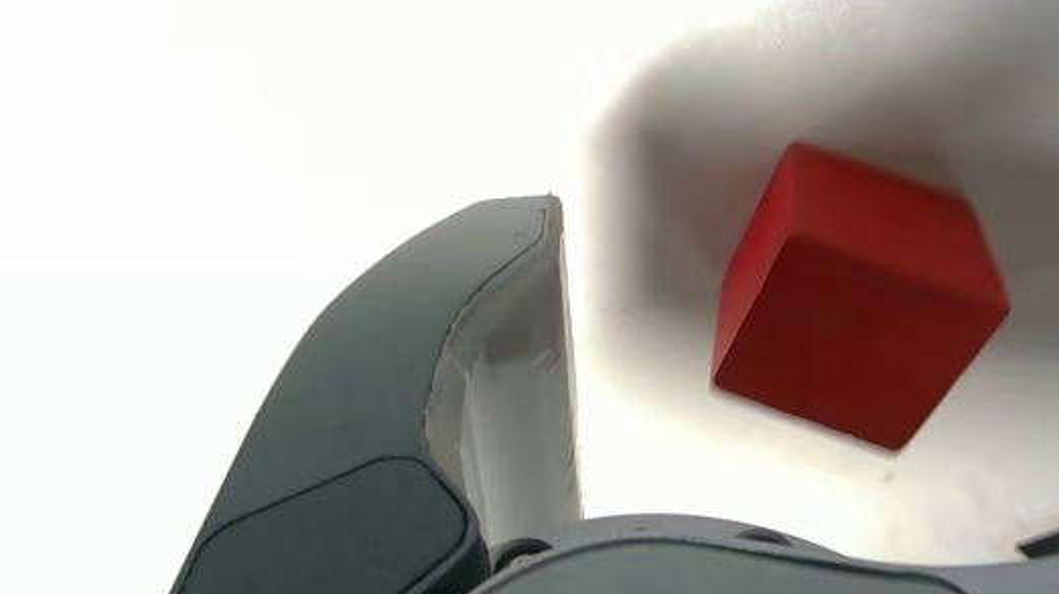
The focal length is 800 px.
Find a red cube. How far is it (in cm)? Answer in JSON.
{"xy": [865, 294], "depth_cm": 14.1}
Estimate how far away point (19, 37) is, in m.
0.21
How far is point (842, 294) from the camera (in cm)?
14.2
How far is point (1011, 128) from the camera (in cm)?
15.6
